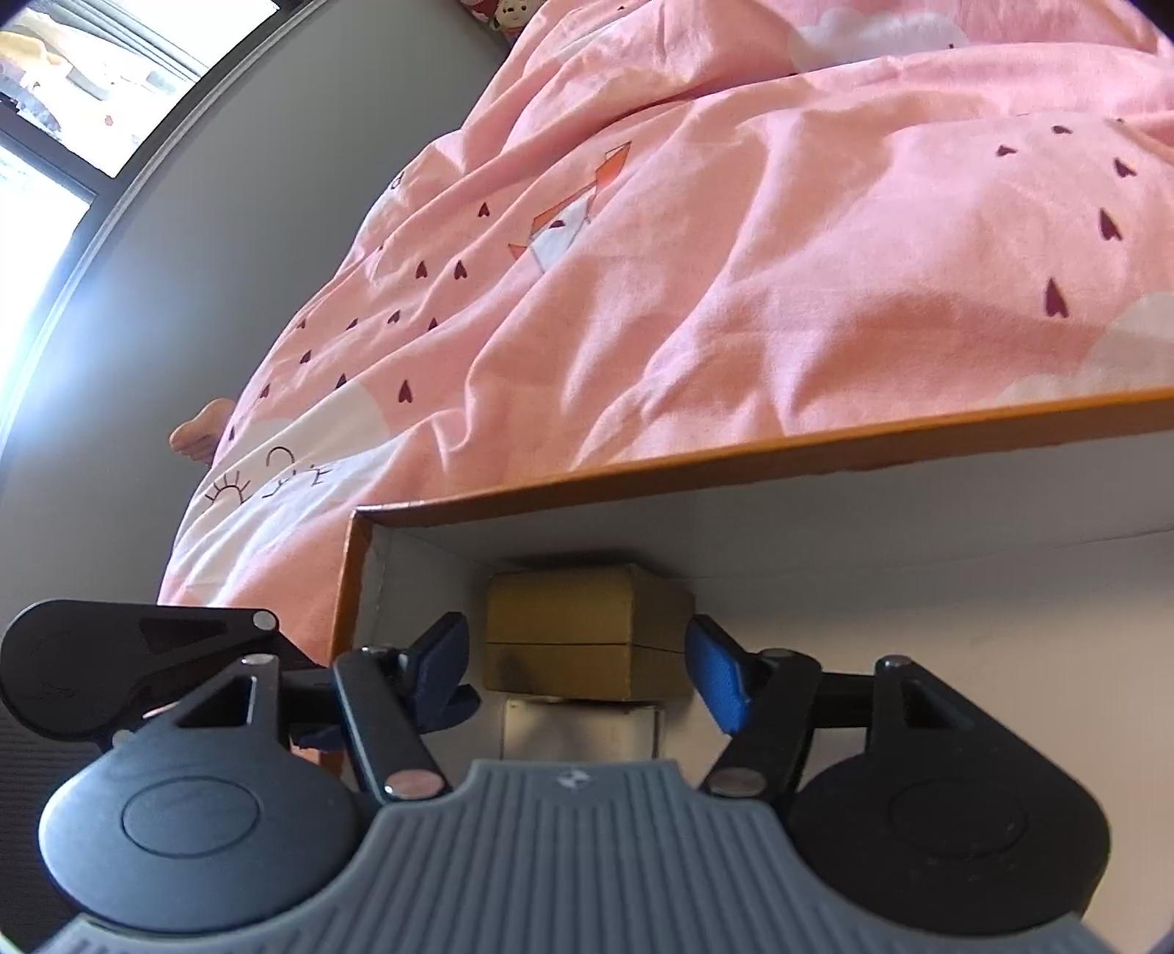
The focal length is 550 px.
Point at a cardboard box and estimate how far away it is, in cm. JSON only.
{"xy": [601, 634], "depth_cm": 17.5}
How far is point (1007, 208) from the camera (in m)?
0.142
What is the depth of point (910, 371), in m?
0.167
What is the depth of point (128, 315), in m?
0.866
